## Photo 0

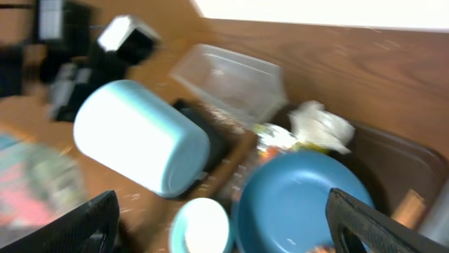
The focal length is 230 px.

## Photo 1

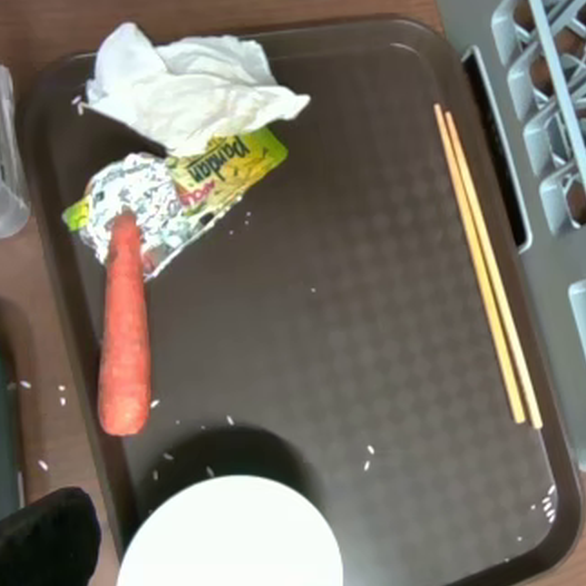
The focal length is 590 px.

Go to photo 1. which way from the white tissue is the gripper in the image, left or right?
Right.
